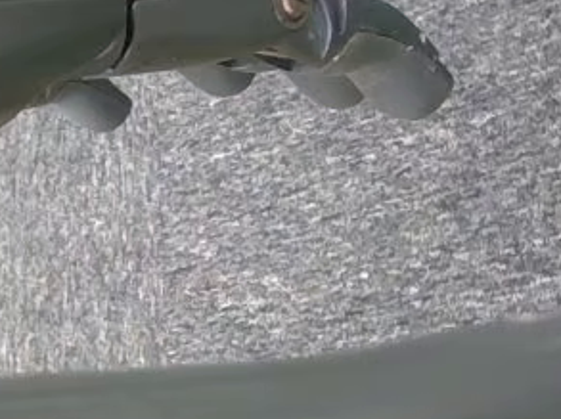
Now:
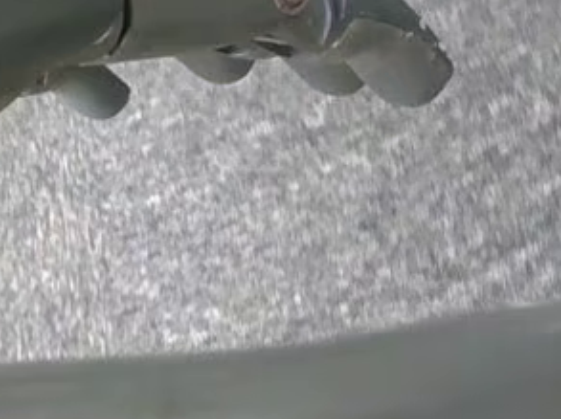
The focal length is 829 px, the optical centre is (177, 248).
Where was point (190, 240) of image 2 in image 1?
[254, 203]
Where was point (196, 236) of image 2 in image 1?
[261, 200]
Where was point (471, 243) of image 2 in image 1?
out of view
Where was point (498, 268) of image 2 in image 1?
out of view
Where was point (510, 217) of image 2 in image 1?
out of view
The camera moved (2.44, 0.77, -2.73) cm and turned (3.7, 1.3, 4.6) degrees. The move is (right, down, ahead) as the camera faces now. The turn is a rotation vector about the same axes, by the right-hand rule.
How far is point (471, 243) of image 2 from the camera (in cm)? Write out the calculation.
In image 1: out of view, so can't triangulate
Depth ≈ 43.1 cm
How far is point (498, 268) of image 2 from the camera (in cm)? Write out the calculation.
In image 1: out of view, so can't triangulate
Depth ≈ 42.3 cm
